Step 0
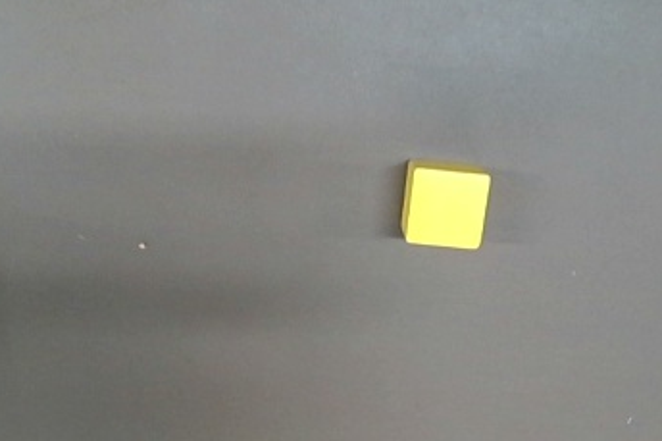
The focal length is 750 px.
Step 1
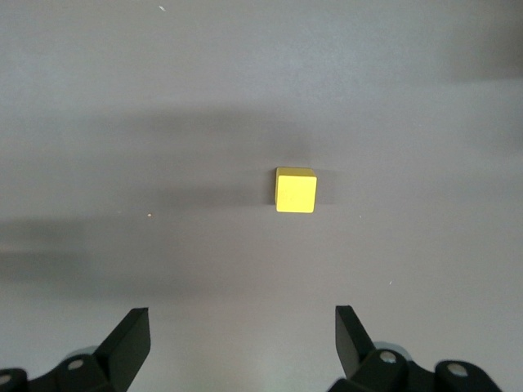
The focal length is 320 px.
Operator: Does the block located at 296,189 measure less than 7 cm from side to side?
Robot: Yes
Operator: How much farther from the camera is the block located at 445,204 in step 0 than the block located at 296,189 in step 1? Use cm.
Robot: 6.9 cm
